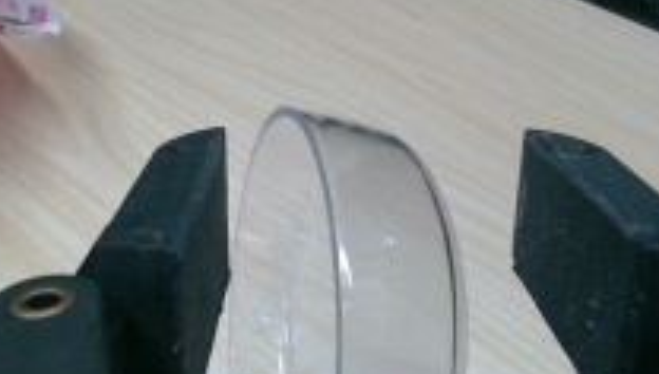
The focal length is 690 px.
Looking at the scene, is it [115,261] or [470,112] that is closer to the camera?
[115,261]

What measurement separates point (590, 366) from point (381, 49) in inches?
15.06

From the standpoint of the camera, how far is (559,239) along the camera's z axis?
90 mm

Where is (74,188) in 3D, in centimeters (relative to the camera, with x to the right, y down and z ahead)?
(-12.8, 0.1, 34.2)

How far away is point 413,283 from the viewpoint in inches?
3.92

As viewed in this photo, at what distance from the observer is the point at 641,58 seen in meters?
0.462

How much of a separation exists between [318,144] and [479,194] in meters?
0.264

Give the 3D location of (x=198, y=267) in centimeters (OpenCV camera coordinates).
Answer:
(-1.5, 0.9, 8.0)

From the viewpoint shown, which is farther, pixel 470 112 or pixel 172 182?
pixel 470 112

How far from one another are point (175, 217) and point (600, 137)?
0.368 metres

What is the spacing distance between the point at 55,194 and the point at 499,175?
0.228 m

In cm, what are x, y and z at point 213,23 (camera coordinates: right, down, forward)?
(-7.8, -11.0, 45.5)

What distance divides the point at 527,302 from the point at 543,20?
10.00 inches

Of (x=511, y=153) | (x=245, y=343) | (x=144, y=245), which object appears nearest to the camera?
(x=144, y=245)

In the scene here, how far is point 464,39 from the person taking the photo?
46.4cm

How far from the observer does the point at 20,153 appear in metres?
0.356

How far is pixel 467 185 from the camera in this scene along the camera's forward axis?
36.3 cm

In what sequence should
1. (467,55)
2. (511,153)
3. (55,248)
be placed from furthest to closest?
(467,55)
(511,153)
(55,248)

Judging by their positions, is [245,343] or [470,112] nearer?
[245,343]

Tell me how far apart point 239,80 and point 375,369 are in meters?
0.337

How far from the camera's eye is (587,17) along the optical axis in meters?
0.497

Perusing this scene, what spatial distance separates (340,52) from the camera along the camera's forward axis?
1.449ft

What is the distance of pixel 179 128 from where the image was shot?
379 mm
